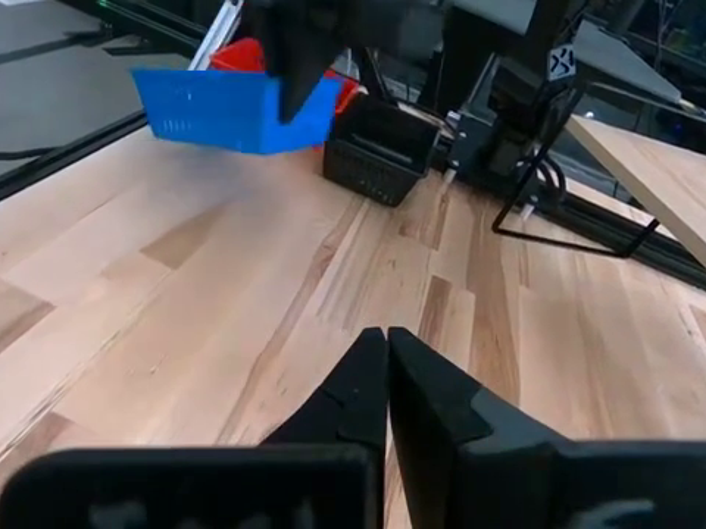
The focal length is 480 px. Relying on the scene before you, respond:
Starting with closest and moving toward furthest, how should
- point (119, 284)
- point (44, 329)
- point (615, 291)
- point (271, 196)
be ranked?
point (44, 329)
point (119, 284)
point (271, 196)
point (615, 291)

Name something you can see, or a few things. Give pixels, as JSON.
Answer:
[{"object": "black basket", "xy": [378, 155]}]

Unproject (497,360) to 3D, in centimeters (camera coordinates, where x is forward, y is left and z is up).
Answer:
(38.5, -11.6, -7.7)

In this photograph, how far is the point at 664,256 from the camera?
2.020 ft

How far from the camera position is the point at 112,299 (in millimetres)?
305

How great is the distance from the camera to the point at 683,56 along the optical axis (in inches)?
137.58

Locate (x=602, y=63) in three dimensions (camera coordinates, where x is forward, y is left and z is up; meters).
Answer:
(0.822, -0.426, 0.344)

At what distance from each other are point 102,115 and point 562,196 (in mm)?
543

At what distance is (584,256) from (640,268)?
0.089 meters

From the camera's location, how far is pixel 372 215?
0.489 meters

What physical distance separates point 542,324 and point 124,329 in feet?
1.150

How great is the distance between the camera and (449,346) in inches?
14.96

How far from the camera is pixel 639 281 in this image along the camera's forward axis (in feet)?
1.889

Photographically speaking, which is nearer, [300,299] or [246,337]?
[246,337]

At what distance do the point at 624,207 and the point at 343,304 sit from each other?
1.600ft

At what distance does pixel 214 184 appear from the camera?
43.7 centimetres

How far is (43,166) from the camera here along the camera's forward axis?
37.5cm

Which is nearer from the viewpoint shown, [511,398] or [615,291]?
[511,398]
